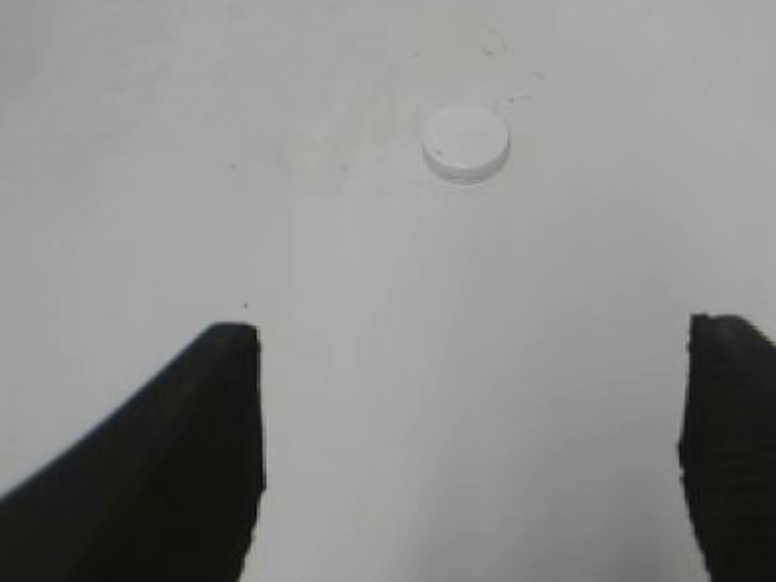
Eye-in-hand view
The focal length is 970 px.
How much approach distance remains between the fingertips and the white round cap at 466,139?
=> 30.9 centimeters
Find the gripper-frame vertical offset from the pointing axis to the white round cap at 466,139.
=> down by 8.6 centimeters
